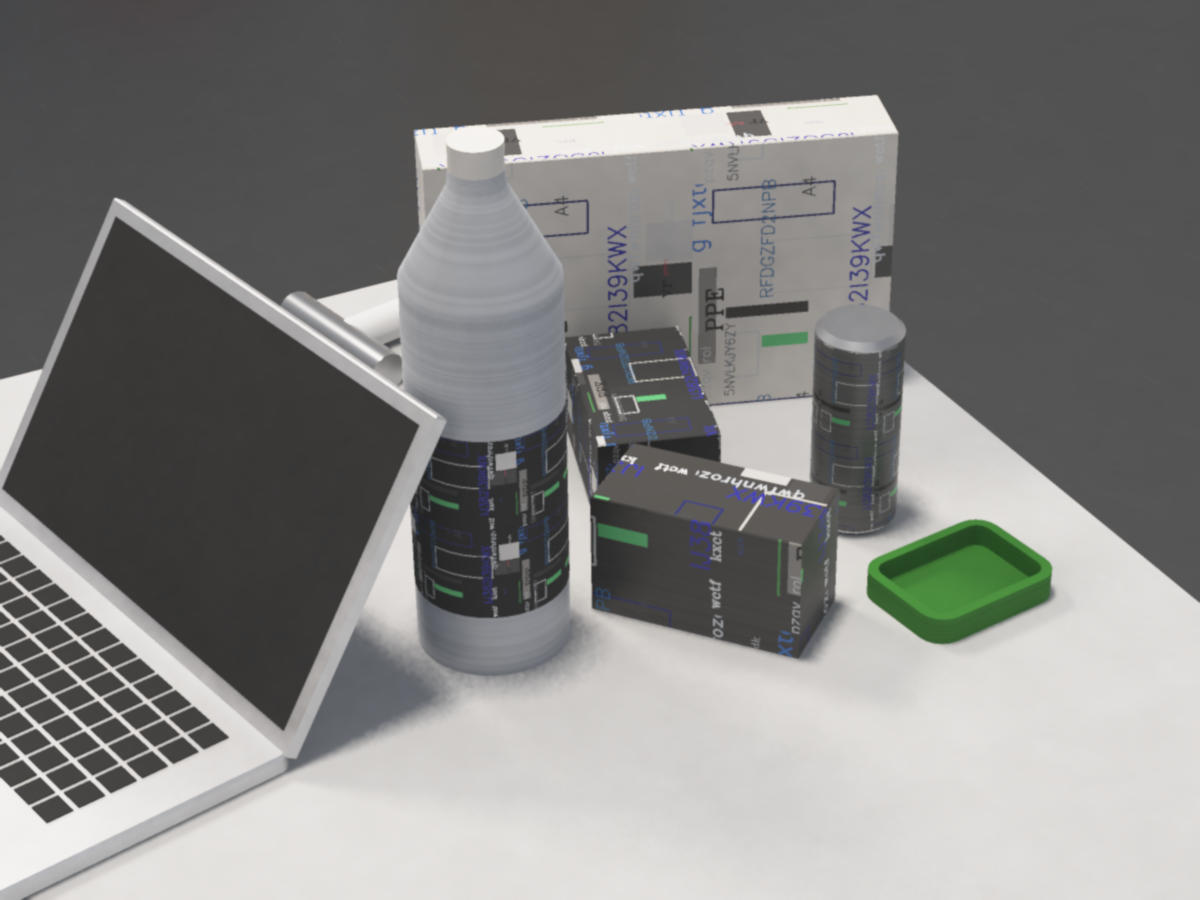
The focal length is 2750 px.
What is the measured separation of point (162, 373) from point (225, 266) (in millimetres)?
1832

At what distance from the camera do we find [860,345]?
5.194 feet

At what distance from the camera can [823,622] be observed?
62.21 inches

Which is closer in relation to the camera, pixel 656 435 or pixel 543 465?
pixel 543 465

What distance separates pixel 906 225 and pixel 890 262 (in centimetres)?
174.3

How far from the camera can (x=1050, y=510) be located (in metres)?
1.675

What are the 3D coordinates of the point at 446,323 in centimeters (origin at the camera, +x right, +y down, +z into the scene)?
(-7.9, -6.5, 142.3)

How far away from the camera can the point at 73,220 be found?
350.7 centimetres

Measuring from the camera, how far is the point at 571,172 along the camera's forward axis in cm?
167.7

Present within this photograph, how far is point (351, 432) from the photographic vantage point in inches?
57.92

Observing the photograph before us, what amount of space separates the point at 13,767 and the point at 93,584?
0.553 ft

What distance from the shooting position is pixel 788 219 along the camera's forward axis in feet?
5.634

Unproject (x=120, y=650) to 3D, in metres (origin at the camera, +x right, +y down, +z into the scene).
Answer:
(-0.269, 0.113, 1.543)

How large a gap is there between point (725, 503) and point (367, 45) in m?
2.522

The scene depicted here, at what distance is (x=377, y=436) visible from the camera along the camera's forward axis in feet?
4.781

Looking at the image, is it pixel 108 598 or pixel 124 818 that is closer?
pixel 124 818

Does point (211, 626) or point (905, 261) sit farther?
point (905, 261)
